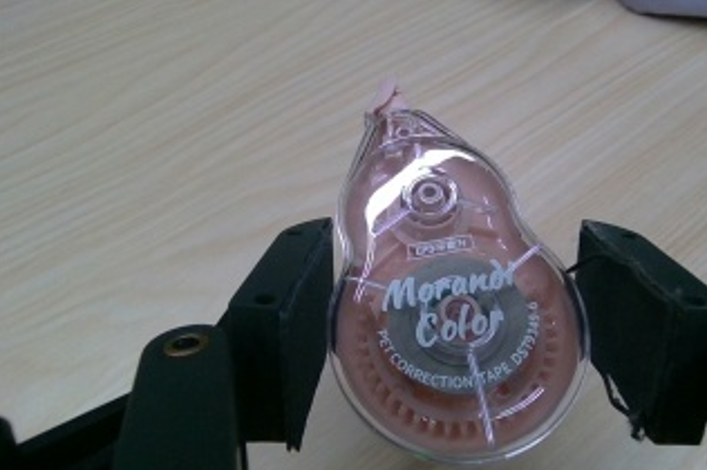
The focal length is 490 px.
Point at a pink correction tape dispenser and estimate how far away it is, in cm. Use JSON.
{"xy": [459, 327], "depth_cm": 7.7}
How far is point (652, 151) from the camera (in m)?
0.20
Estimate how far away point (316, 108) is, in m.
0.22
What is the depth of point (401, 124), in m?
0.10
